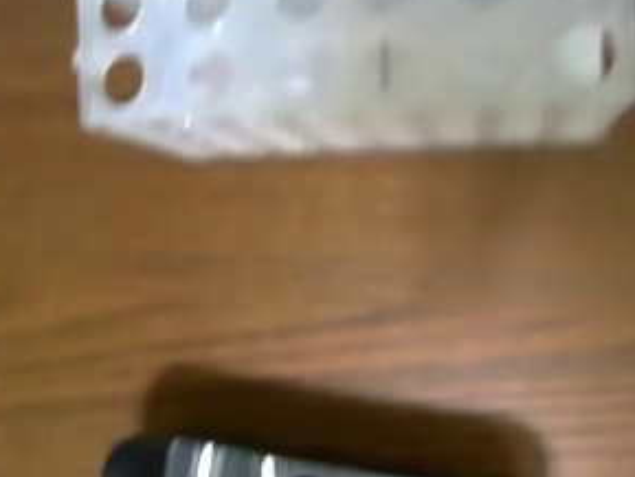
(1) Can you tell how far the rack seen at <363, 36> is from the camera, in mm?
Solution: 231 millimeters
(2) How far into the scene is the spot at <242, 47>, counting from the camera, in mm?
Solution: 241 millimeters
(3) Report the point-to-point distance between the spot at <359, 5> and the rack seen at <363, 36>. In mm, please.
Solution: 9 millimeters
